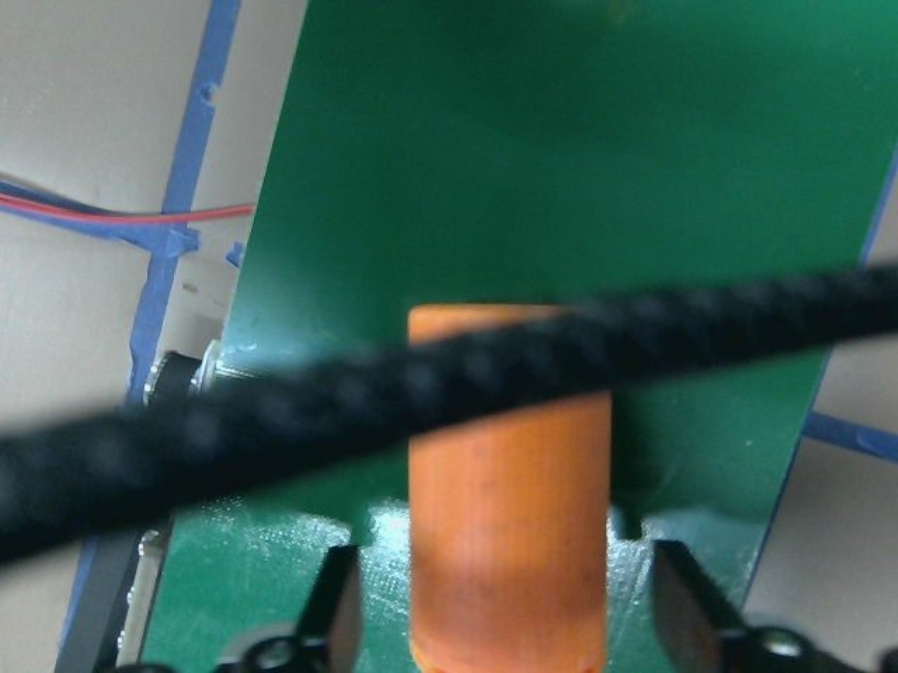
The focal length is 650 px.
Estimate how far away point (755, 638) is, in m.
0.110
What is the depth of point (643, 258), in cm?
16.5
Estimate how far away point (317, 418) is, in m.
0.137
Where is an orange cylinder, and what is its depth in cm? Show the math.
Pixel: (507, 487)
Edges: (411, 533), (605, 533)
Size in the image = 605 - 411 = 194 px
Physical size ≈ 4.2 cm
Distance from the camera = focal length × physical size / size in the image = 650 × 4.2 / 194 = 14.1 cm
